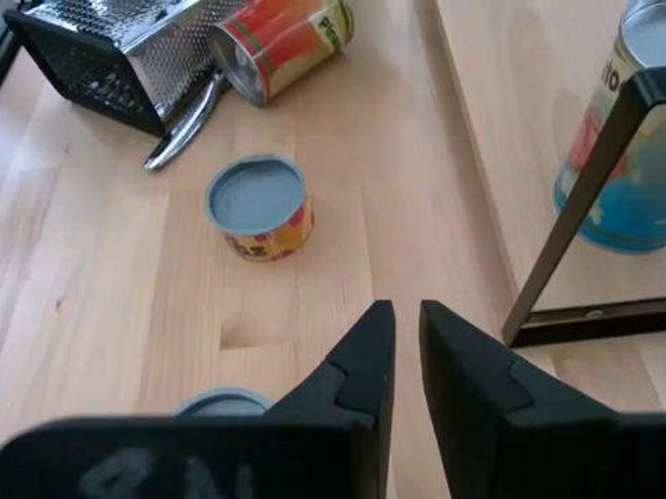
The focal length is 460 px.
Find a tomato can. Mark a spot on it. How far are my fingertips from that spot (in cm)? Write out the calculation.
Where the fingertips would meet: at (412, 327), depth ≈ 10.9 cm
Tomato can: at (257, 205), depth ≈ 28.9 cm
Ahead = object depth − fingertip depth = 28.9 − 10.9 = 18.0 cm
Right of the fingertips ≈ -8.1 cm
Down from the fingertips ≈ -4.7 cm
Straight-line distance = √(ahead² + right² + down²) = √(18.0² + (-8.1)² + (-4.7)²) = 20.3 cm
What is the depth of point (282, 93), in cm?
38.4
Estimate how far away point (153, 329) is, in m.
0.28
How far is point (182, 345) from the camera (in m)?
0.27
